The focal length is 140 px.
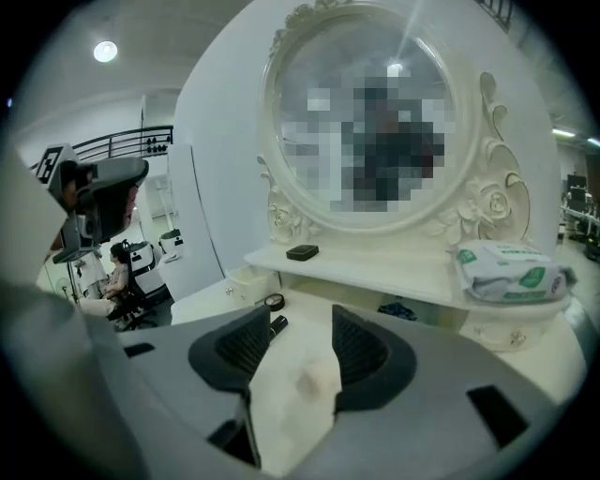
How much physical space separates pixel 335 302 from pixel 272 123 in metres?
0.543

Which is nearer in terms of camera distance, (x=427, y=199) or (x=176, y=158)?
(x=427, y=199)

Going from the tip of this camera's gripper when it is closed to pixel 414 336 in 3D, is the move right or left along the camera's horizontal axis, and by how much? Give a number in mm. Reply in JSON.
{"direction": "right", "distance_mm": 65}

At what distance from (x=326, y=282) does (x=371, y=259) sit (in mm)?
157

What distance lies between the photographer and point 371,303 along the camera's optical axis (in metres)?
0.267

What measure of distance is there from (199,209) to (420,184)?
167.2cm

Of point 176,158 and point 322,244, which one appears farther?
point 176,158

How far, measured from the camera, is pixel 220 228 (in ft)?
3.387

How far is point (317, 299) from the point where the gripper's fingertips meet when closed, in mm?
246

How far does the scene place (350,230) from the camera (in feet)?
1.000

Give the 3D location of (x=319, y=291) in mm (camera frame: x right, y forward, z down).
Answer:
(51, 357, 139)

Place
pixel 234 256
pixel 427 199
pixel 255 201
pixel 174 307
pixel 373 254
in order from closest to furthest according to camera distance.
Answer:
pixel 427 199 < pixel 373 254 < pixel 174 307 < pixel 255 201 < pixel 234 256

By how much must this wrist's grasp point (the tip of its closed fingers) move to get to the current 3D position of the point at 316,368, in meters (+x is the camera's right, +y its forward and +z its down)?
(0.032, 0.057, 0.138)

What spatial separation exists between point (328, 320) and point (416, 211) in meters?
0.261

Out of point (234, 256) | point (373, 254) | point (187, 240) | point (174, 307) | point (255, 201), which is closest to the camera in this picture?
point (373, 254)

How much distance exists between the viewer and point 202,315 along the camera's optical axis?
0.321 meters

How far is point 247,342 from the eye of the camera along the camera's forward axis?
0.077m

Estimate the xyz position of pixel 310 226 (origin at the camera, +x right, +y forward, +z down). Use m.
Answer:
(0.031, 0.395, -0.034)

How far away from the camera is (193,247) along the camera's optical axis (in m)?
1.264

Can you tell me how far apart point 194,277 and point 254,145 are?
1.447 m

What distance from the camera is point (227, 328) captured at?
0.218ft

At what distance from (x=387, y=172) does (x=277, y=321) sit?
0.376m

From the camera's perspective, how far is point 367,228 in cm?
27.8

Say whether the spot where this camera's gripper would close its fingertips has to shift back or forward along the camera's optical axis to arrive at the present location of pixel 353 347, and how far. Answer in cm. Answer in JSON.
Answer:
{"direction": "back", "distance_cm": 3.1}

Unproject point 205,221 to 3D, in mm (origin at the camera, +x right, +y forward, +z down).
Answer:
(-990, 1333, -177)

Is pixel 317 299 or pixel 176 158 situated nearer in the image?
pixel 317 299

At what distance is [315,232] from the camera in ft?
1.279
